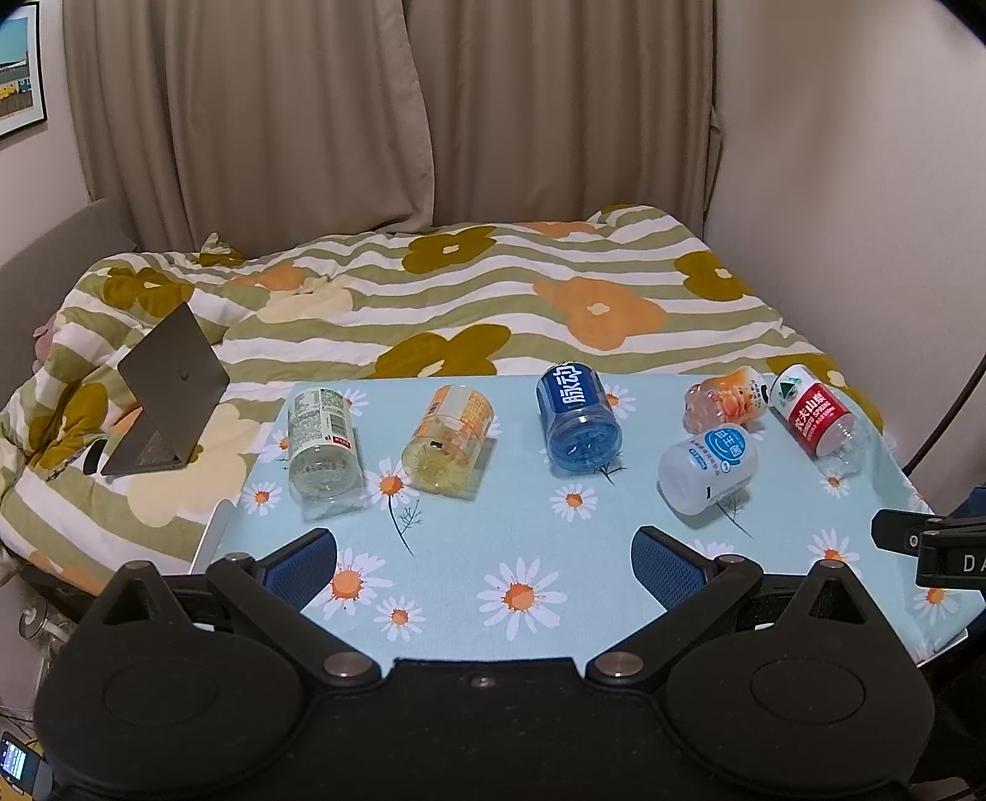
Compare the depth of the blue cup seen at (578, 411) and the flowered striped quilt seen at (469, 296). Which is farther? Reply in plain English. Comparing the flowered striped quilt seen at (469, 296) and the blue cup seen at (578, 411), the more distant object is the flowered striped quilt.
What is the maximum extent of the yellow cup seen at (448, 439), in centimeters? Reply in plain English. The longest measurement of the yellow cup seen at (448, 439) is around 9.6 cm.
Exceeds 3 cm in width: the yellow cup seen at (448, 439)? Yep.
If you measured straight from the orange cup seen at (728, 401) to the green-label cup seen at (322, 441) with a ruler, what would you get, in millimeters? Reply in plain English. Measured in 3D, the distance from the orange cup seen at (728, 401) to the green-label cup seen at (322, 441) is 362 mm.
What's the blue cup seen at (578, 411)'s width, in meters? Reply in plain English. The blue cup seen at (578, 411) is approximately 0.062 m in width.
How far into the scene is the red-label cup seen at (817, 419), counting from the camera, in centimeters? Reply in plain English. Seen from the camera, the red-label cup seen at (817, 419) lies at a depth of 37.5 cm.
